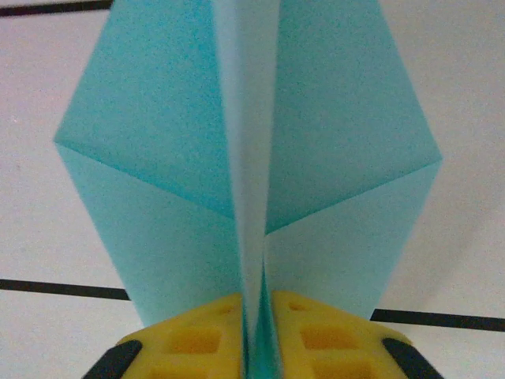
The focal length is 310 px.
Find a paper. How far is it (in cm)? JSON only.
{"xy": [239, 138], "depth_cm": 10.2}
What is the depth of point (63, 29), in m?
0.11
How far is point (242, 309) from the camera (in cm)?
8.2
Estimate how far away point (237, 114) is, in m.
0.10
